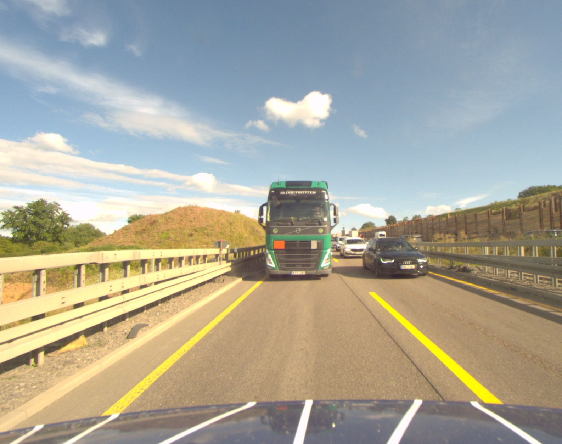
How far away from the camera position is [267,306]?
790 cm

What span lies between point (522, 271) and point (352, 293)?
4.90 metres

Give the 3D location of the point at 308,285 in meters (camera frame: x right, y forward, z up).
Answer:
(0.98, 10.99, -2.19)

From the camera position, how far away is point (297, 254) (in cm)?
1128

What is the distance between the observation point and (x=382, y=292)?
9223 mm

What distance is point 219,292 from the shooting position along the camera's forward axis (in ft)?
32.4

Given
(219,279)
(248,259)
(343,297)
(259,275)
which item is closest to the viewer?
(343,297)

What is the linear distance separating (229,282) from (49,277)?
7.89 meters

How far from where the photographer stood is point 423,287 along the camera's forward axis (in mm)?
9623

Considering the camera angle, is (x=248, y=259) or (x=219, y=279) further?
(x=248, y=259)

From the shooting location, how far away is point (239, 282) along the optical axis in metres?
11.7

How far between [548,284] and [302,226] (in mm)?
7861

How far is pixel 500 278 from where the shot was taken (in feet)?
33.9

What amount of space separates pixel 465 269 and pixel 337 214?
5.55 meters

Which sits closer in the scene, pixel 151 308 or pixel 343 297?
pixel 151 308

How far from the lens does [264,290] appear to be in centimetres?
1057

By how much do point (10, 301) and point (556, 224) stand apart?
2042 inches

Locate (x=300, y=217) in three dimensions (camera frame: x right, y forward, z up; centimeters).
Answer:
(84, 1341, 20)

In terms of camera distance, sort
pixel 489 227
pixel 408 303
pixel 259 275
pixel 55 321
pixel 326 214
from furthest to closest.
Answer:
pixel 489 227 > pixel 259 275 > pixel 326 214 > pixel 408 303 > pixel 55 321

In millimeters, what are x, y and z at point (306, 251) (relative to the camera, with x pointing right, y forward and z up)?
(953, 11704, -1095)

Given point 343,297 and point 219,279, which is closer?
point 343,297

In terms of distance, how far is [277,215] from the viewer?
13.5m

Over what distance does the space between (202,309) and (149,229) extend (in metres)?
75.4
